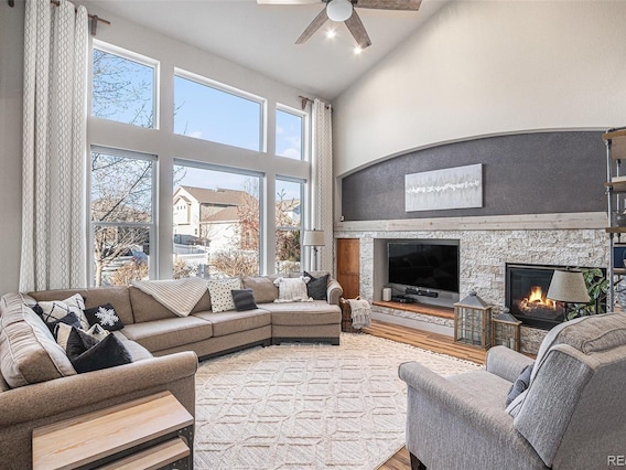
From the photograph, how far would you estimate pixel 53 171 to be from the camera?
12.5ft

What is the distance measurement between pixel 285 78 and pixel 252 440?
17.9 feet

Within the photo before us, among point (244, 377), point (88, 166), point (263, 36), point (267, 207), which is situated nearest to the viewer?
point (244, 377)

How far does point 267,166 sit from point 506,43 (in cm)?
386

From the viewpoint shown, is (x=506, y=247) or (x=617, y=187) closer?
(x=617, y=187)

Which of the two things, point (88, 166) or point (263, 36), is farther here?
point (263, 36)

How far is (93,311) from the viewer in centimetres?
349

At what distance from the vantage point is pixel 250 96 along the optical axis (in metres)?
5.67

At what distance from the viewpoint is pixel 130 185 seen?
14.8 feet

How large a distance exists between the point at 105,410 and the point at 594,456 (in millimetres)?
2285

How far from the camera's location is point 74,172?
390cm

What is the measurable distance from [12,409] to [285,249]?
468cm

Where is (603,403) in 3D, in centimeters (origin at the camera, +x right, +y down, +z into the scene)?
(110, 63, 122)

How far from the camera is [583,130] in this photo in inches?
147

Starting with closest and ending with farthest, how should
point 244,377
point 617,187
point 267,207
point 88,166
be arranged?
point 617,187 → point 244,377 → point 88,166 → point 267,207

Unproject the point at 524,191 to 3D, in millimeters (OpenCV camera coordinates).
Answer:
(2736, -563, 4248)

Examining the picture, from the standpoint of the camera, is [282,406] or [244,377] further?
[244,377]

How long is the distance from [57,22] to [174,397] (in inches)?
168

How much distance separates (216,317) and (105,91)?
3.16 meters

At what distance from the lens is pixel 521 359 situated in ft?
6.92

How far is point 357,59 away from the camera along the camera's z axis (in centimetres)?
565

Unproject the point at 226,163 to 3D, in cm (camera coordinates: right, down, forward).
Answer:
(-135, -112, 534)

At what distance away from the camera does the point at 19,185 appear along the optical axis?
3.71 m
